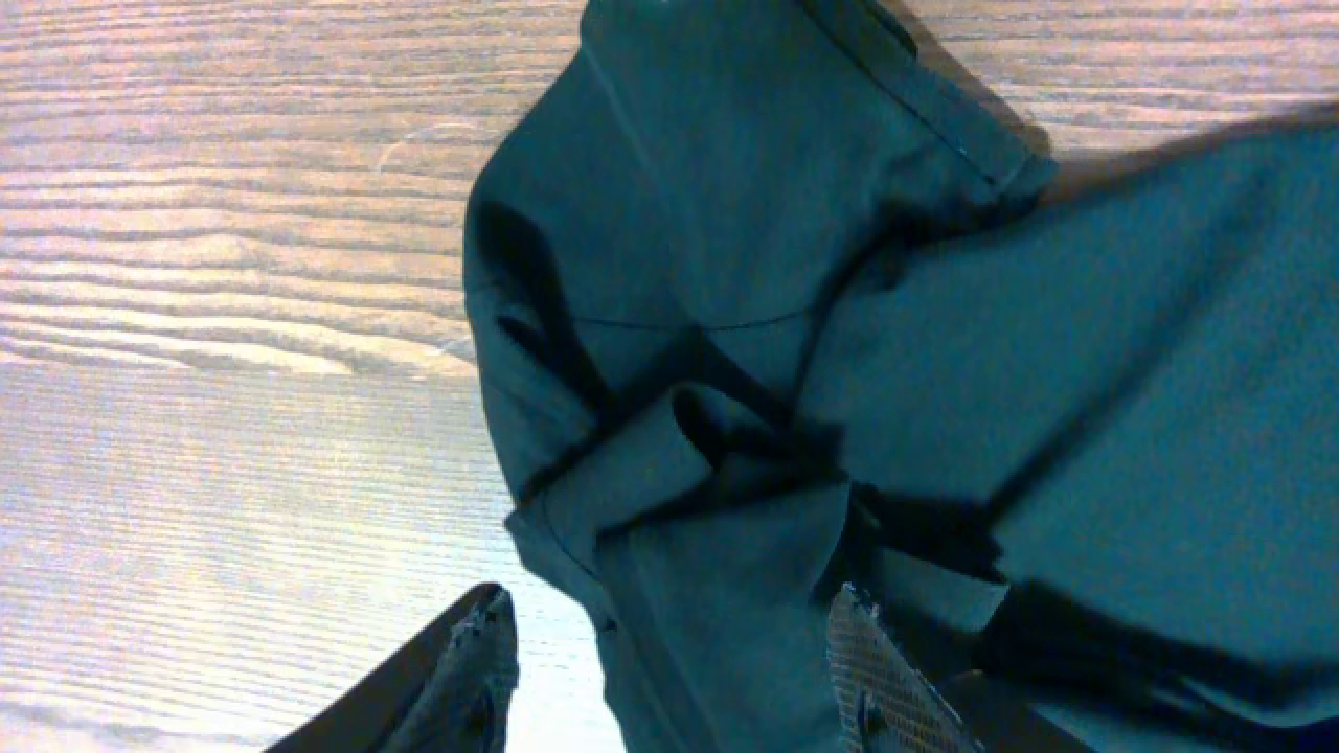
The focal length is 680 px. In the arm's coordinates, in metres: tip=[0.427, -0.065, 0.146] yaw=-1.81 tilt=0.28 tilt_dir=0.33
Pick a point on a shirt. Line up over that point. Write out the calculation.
Shirt: at (837, 312)
Going straight down, the gripper lands at: (737, 383)
Offset right in the image ≈ 0.033 m
Offset up in the image ≈ 0.026 m
Image right, in the arm's axes = (cos(yaw), sin(yaw)) = (cos(-1.81), sin(-1.81)) = (-0.237, -0.972)
Image up, in the arm's axes = (-sin(yaw), cos(yaw)) = (0.972, -0.237)
Move = offset right × image right + offset up × image up = 0.033 × (-0.237, -0.972) + 0.026 × (0.972, -0.237) = (0.017, -0.038) m
Target = tip + move = (0.427, -0.065) + (0.017, -0.038) = (0.444, -0.103) m
Distance to move = √(0.017² + (-0.038)²) = 0.042 m
Lined up before moving (within 0.02 m)? 0.042 ≥ 0.02, so no
